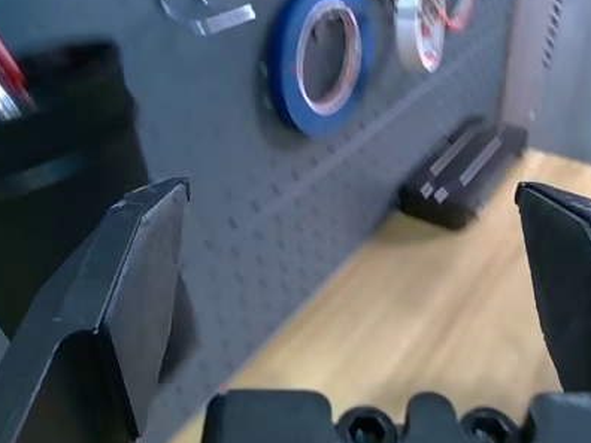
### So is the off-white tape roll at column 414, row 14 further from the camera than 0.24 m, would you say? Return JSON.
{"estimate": true}

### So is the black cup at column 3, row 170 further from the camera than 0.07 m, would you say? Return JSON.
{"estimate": true}

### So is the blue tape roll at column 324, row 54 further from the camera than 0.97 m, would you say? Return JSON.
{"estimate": false}

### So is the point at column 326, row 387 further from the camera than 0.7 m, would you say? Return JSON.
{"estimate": false}

